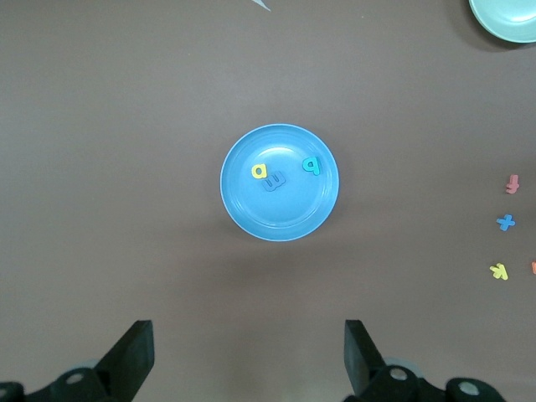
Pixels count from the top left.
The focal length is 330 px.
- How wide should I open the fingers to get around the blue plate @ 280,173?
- around 19.7 cm
